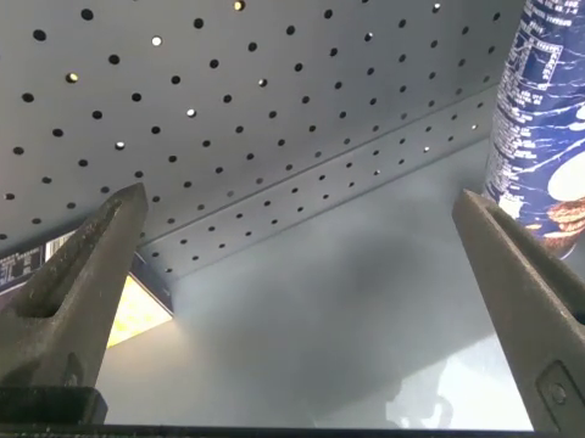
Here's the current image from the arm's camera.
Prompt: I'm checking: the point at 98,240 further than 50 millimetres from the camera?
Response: Yes.

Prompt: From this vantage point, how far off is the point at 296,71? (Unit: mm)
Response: About 258 millimetres.

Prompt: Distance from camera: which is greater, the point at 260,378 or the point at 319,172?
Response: The point at 319,172.

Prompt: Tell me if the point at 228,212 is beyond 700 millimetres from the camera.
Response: No.

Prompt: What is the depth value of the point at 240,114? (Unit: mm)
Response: About 264 millimetres.

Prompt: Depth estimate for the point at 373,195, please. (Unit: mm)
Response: About 361 millimetres.

